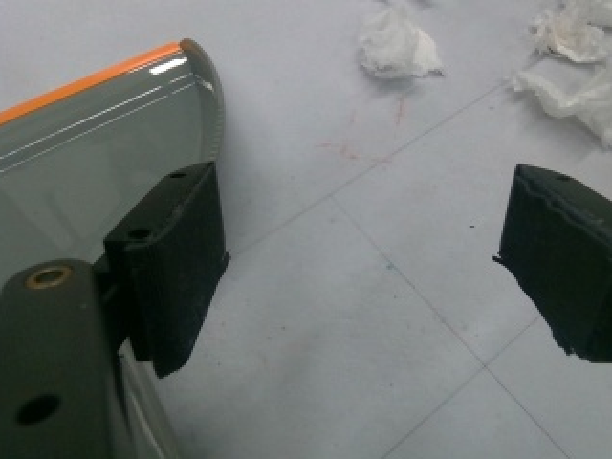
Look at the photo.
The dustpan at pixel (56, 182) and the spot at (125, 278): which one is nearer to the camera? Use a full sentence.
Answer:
In this photo, of the dustpan at pixel (56, 182) and the spot at (125, 278), the one closer to the camera is the spot at (125, 278).
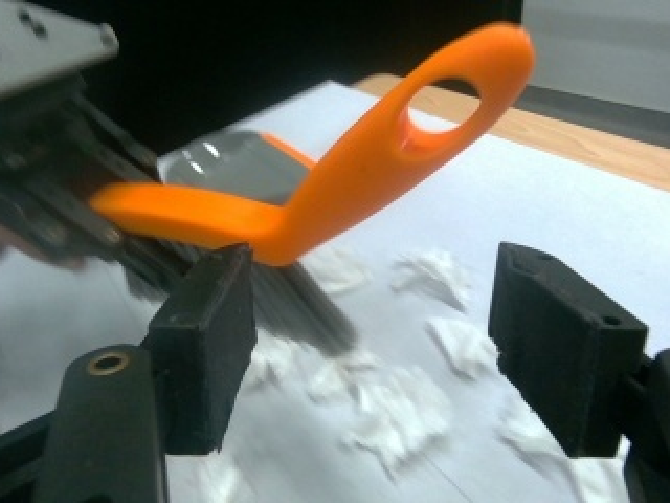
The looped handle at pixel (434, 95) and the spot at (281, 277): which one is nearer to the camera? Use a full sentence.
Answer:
In this photo, of the looped handle at pixel (434, 95) and the spot at (281, 277), the one closer to the camera is the spot at (281, 277).
